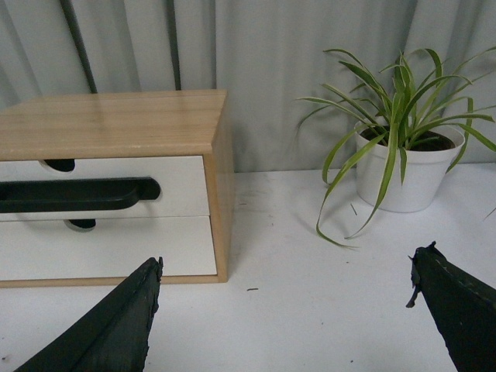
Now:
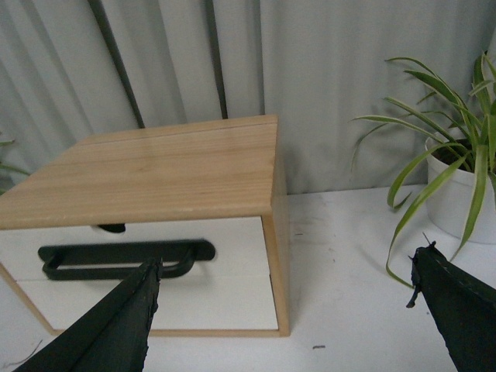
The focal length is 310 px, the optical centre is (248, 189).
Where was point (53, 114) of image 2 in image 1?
out of view
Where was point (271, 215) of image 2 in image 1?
[211, 154]
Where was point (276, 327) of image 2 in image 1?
[215, 272]
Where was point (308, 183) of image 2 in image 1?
[254, 161]
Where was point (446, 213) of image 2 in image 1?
[369, 186]
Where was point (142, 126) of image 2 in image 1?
[95, 92]
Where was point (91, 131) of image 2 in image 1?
[41, 94]
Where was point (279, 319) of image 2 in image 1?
[217, 263]
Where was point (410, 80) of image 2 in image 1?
[344, 71]
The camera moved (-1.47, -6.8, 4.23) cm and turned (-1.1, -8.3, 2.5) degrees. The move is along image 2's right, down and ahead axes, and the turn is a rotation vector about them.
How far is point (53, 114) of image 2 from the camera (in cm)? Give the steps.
Same point in image 1: out of view, so can't triangulate
Depth by eye ≈ 60.2 cm
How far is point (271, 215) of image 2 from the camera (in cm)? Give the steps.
Same point in image 1: (211, 154)
Lens distortion: small
Without the rotation = (211, 154) rotated by (1.1, 8.3, -2.5) degrees = (254, 149)
Disparity in y = 149 − 215 = -66 px
Pixels from centre = 149 − 189 = -40 px
Depth = (focal length × move down − pixels from centre × move ahead) / disparity = (310 × (-6.8) − (-40) × 4.23) / (-66) = (-2108 − (-169.2)) / (-66) = -1938.8 / (-66) = 29.4 cm
